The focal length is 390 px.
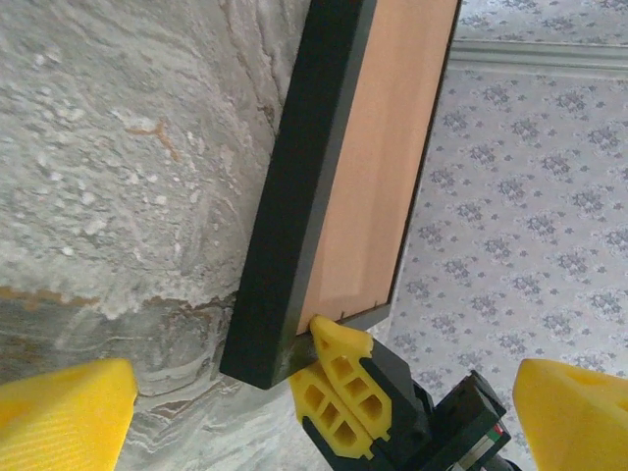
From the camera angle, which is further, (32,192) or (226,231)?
(226,231)

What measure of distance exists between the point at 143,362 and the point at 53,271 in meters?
0.049

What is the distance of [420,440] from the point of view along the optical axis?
0.183 metres

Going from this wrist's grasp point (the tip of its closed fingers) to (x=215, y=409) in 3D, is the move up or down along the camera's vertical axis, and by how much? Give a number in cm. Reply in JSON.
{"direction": "down", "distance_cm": 4.5}

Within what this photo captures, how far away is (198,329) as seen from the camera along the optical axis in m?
0.150

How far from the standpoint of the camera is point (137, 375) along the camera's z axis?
0.124m

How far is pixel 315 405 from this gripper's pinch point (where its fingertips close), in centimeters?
12.5

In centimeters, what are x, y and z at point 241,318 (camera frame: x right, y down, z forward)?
(-3.4, 3.7, 17.2)

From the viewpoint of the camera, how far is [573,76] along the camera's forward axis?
697 millimetres

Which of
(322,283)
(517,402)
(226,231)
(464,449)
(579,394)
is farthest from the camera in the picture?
(322,283)

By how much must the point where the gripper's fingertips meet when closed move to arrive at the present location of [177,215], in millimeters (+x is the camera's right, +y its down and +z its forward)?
(-47, -42, 32)

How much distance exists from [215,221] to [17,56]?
80mm

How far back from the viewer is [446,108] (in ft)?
2.526

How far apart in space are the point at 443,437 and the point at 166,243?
0.153 meters

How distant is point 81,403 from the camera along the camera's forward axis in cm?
7.5

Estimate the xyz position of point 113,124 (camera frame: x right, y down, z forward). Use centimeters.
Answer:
(-5.2, -2.8, 9.6)

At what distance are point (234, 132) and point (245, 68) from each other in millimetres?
24

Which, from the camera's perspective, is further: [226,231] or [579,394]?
[226,231]

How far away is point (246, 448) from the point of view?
0.220m

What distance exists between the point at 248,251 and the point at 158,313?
55 millimetres

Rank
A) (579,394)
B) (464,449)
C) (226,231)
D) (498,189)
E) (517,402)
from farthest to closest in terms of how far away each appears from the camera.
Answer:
(498,189)
(464,449)
(226,231)
(517,402)
(579,394)

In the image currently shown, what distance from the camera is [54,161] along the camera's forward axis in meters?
0.084

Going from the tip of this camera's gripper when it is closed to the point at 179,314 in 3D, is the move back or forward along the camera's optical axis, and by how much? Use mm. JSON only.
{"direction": "forward", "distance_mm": 44}

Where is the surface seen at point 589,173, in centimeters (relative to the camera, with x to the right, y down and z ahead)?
(48.9, -11.4, 68.9)

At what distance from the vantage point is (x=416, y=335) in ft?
2.583

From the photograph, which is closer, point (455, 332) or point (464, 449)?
point (464, 449)

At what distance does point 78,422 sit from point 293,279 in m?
0.102
